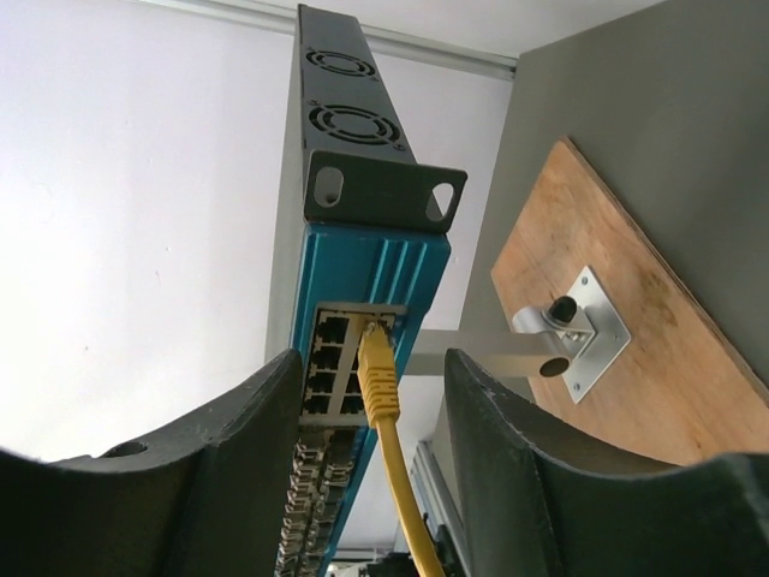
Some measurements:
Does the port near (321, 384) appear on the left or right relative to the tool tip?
left
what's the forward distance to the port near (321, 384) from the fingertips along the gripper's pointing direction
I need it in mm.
about 7 millimetres
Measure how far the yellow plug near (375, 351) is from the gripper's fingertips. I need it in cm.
about 0.4 centimetres
